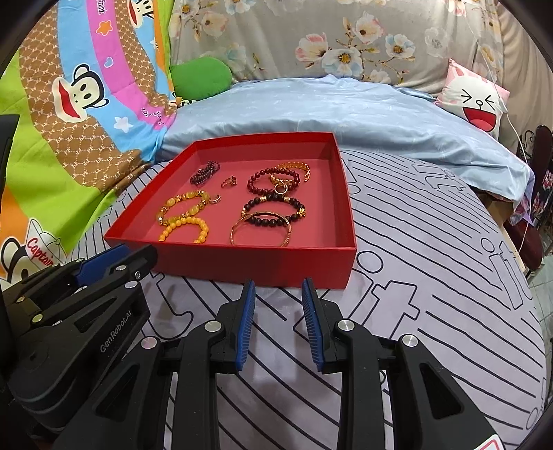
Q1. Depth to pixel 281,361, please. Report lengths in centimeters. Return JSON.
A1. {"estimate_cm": 13.1}

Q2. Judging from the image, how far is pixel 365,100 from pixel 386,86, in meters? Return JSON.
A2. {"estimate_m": 0.461}

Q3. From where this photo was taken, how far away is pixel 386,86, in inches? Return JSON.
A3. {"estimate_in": 31.4}

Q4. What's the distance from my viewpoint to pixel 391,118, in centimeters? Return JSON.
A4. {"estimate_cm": 42.9}

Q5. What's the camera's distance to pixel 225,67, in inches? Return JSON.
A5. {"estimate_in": 34.7}

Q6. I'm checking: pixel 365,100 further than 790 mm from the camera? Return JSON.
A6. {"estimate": false}

